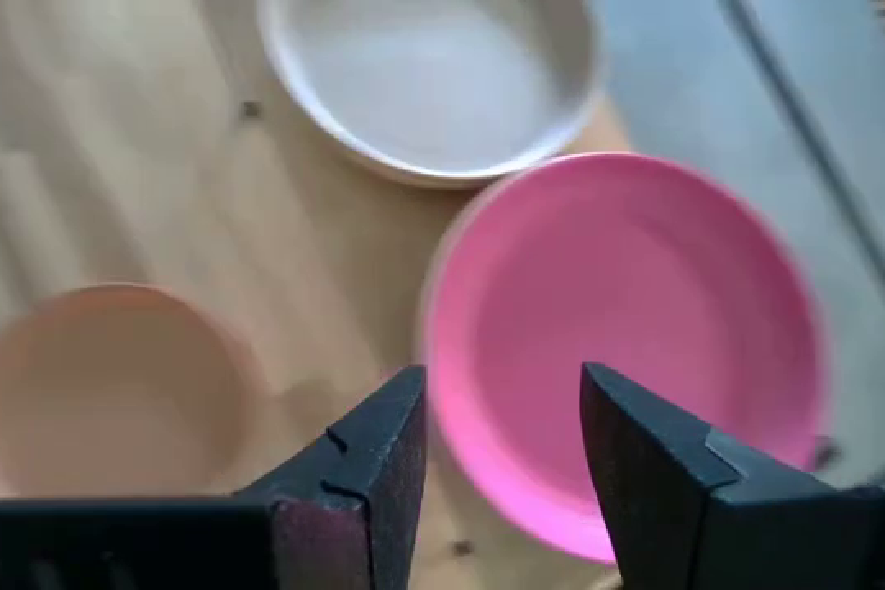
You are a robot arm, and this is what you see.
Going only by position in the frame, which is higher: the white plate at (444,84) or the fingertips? The white plate at (444,84).
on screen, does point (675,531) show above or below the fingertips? Below.
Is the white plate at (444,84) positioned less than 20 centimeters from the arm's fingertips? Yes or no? No.
